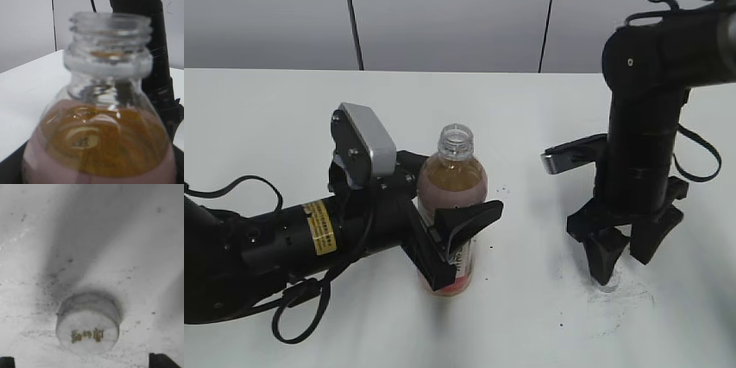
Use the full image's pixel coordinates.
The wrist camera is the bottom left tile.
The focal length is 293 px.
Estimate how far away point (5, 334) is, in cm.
15.2
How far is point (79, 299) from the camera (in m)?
0.130
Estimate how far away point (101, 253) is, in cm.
11.8
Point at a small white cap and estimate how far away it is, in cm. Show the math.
Position in the image: (89, 322)
Opposite edges: (56, 323), (120, 323)
Size in the image = 120 - 56 = 64 px
Real size ≈ 2.8 cm
Distance = focal length · real size / size in the image = 293 · 2.8 / 64 = 12.8 cm
